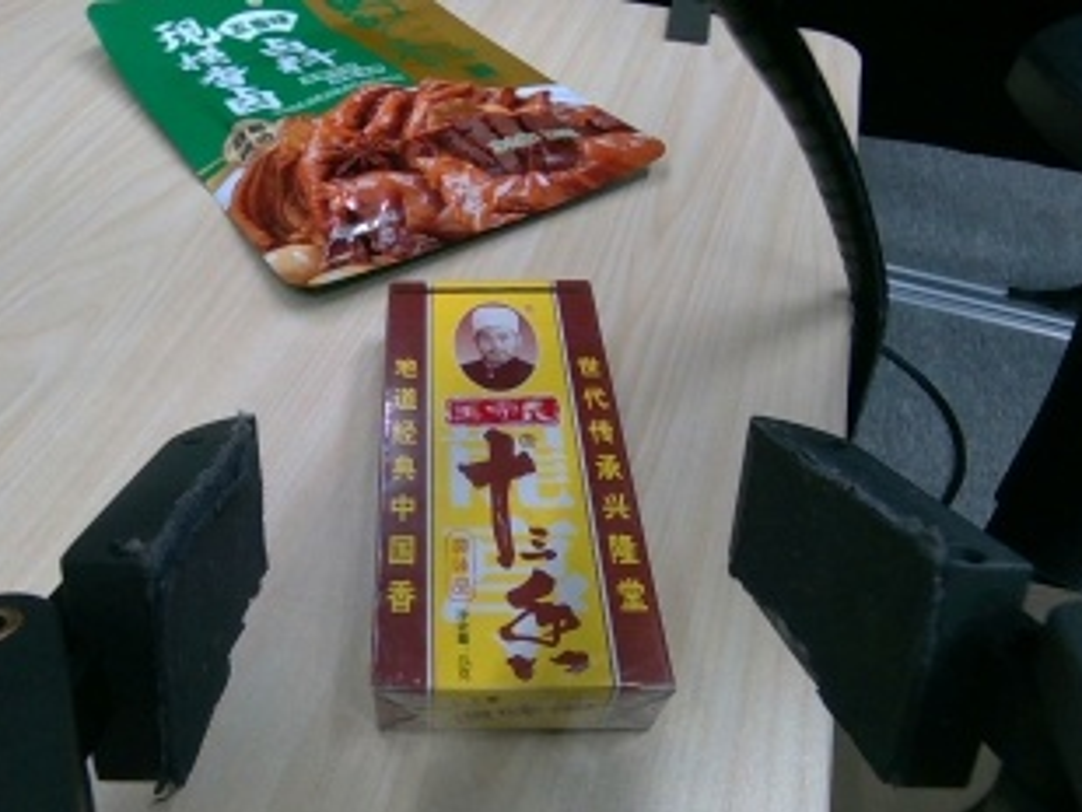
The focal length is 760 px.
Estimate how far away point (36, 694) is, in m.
0.06
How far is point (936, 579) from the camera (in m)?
0.07
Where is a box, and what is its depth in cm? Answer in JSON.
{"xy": [519, 638], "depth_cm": 14.9}
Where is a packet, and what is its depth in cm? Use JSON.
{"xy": [376, 138], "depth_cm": 28.9}
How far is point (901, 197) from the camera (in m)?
1.41
